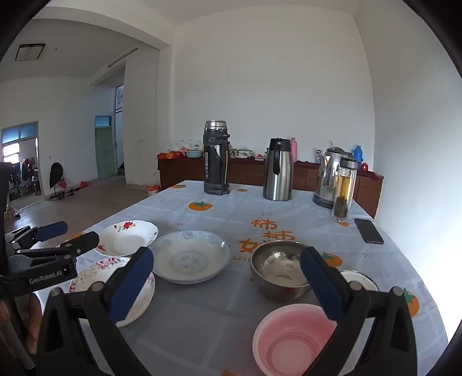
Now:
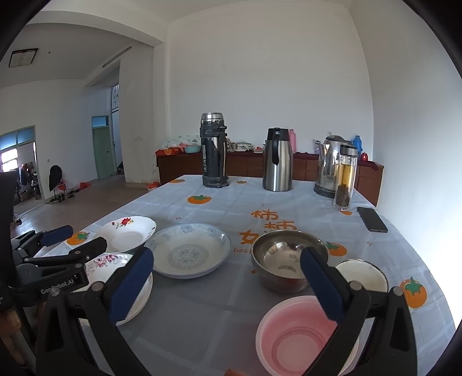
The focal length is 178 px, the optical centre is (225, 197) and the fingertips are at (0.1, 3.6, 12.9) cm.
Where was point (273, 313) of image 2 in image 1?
[270, 318]
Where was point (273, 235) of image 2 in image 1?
[272, 245]
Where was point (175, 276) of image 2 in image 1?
[177, 281]
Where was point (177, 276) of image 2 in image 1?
[178, 281]
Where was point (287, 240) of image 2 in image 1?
[285, 250]
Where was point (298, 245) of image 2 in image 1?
[295, 255]
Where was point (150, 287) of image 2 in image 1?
[152, 291]
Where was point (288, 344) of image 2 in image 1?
[282, 349]
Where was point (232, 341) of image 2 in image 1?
[231, 344]
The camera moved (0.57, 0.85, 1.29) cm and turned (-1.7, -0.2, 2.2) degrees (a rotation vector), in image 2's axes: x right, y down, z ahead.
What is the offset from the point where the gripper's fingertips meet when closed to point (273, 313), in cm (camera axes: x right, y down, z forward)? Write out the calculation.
Match in image 1: (270, 318)
Lens distortion: too large to triangulate
Estimated depth ≈ 16.1 cm
Right of the camera ≈ 5.3 cm
Down from the camera ≈ 12.7 cm
Offset = (right, down, depth) − fingertips = (5.3, 12.7, 16.1) − (0.1, 3.6, 12.9) = (5.2, 9.1, 3.2) cm
Between the fingers? no
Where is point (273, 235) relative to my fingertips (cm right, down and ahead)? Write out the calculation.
Match in image 1: (272, 245)
Lens distortion: small
With the camera's turn undone = (272, 245) rotated by (1.7, 0.2, -2.2) degrees = (274, 238)
Disparity in y = 238 − 235 = 3 px, too small to triangulate
Estimated depth ≈ 30.8 cm
Right of the camera ≈ 8.7 cm
Down from the camera ≈ 6.8 cm
Offset = (right, down, depth) − fingertips = (8.7, 6.8, 30.8) − (0.1, 3.6, 12.9) = (8.6, 3.2, 17.9) cm
Between the fingers? no
